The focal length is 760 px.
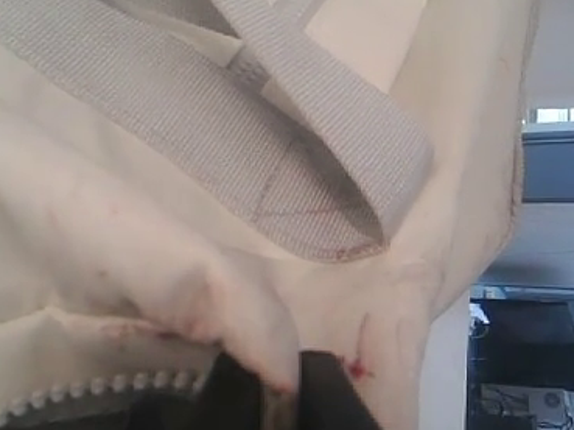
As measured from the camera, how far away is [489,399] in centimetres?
372.7

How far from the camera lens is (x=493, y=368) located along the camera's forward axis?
146.23 inches

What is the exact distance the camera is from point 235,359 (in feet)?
0.37

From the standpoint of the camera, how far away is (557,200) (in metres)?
2.31

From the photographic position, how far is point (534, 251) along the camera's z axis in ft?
9.22

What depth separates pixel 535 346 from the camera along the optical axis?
11.986 feet

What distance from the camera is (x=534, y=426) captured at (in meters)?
3.64

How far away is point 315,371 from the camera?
108mm
